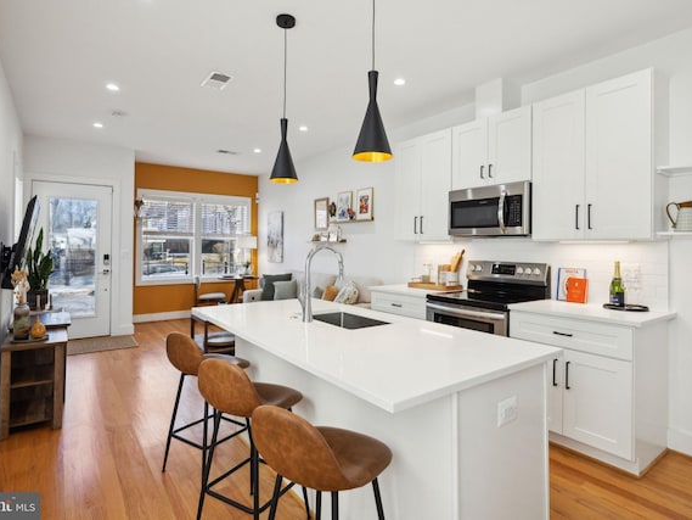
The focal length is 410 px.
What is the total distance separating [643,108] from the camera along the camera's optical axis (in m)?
2.64

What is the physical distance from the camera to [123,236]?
20.4 feet

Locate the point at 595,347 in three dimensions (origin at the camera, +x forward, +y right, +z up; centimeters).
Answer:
(262, 160, -56)

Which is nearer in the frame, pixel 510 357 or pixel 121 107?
pixel 510 357

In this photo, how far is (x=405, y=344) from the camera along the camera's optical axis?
6.21 feet

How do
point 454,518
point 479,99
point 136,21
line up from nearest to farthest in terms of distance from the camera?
point 454,518, point 136,21, point 479,99

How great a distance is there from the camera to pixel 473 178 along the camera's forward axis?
368 cm

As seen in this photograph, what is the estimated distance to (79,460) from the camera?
2628 millimetres

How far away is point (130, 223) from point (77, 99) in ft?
8.06

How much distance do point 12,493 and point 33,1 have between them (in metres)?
2.86

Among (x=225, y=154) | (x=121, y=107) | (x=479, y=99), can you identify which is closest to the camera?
(x=479, y=99)

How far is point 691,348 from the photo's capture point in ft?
9.02

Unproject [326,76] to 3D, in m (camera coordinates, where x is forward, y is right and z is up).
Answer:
(3.49, -0.17, 1.57)

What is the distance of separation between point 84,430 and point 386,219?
145 inches

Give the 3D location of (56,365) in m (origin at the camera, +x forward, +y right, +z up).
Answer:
(3.12, -2.21, -0.81)

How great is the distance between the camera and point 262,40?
115 inches

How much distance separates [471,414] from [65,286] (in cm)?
627

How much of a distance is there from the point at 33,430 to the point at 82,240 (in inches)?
140

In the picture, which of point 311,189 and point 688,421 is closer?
point 688,421

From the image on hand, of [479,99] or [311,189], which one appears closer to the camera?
[479,99]

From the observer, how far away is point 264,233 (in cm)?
811

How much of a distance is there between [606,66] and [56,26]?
398 centimetres

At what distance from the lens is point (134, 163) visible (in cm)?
652
